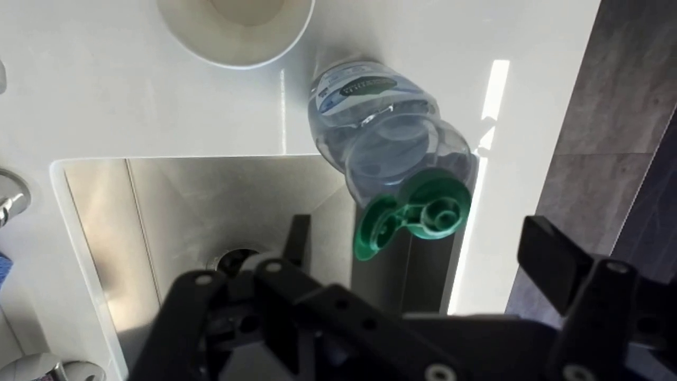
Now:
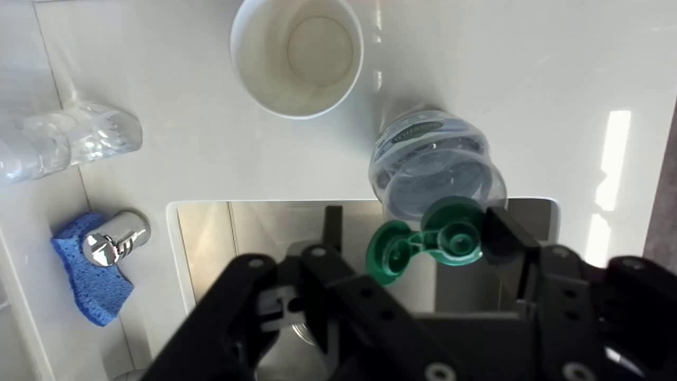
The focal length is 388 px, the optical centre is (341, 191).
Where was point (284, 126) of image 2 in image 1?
[202, 71]
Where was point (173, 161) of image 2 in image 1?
[55, 109]
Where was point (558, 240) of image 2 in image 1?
[474, 190]
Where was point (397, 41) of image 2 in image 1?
out of view
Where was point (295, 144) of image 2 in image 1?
[217, 92]
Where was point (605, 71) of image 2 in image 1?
[529, 32]
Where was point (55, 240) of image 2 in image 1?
out of view
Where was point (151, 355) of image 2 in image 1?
[45, 335]
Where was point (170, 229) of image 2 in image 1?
[57, 192]
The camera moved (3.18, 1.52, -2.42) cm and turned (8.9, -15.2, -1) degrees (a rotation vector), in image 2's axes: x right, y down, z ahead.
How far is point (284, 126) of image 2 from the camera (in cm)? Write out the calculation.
Same point in image 1: (202, 71)
Lens distortion: small
Corrected for the turn = (202, 71) rotated by (-8.9, 15.2, 1) degrees = (315, 138)
Parallax in x = 315 - 284 = 31 px
Pixels from centre = 315 - 341 = -26 px
Depth = (focal length * move right - pixels from centre * move ahead) / parallax = (388 * 3.18 - (-26) * (-2.42)) / 31 = (1233.84 - 62.92) / 31 = 1170.92 / 31 = 37.8 cm
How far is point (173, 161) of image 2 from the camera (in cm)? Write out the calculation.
Same point in image 1: (55, 109)
Lens distortion: small
Corrected for the turn = (55, 109) rotated by (-8.9, 15.2, 1) degrees = (195, 174)
Parallax in x = 195 - 173 = 22 px
Pixels from centre = 195 - 341 = -146 px
Depth = (focal length * move right - pixels from centre * move ahead) / parallax = (388 * 3.18 - (-146) * (-2.42)) / 22 = (1233.84 - 353.32) / 22 = 880.52 / 22 = 40.0 cm
